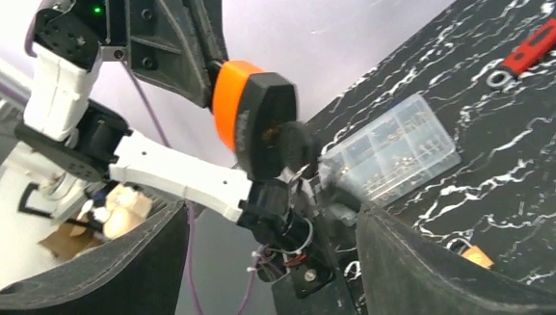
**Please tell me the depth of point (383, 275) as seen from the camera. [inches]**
about 4.2 inches

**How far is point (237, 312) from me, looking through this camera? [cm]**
about 69.7 centimeters

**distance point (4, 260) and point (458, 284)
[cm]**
about 285.4 centimeters

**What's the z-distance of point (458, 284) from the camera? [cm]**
about 7.4 centimeters

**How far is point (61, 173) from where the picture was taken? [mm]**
about 1420 millimeters

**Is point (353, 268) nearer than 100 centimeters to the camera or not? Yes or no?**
yes

